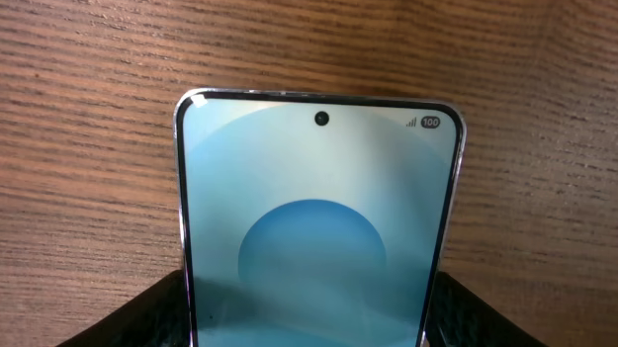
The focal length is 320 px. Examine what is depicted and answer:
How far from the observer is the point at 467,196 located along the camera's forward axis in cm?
9.3

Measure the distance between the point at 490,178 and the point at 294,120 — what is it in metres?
0.060

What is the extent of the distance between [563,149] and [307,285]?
0.082 meters

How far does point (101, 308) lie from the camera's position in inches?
3.92

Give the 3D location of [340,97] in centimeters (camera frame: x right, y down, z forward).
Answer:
(0.8, -1.9, 7.9)

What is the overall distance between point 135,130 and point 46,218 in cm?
3.8

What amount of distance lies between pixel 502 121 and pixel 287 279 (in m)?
0.072

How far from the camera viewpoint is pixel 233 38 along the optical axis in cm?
7.9

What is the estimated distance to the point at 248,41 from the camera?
0.259 ft

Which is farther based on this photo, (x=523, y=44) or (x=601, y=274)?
(x=601, y=274)

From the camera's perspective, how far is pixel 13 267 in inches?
3.72

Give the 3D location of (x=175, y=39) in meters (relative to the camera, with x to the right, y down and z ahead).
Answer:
(-0.033, -0.033, 0.079)

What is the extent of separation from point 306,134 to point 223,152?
0.065 ft

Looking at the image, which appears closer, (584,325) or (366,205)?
(366,205)

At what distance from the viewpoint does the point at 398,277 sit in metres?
0.085

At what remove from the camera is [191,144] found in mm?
76

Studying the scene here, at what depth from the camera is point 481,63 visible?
82 millimetres

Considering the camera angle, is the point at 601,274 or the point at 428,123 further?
the point at 601,274

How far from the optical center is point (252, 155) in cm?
7.6

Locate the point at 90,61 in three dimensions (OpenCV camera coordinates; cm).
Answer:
(-5.4, -2.8, 7.9)

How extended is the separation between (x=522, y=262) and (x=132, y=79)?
125 mm
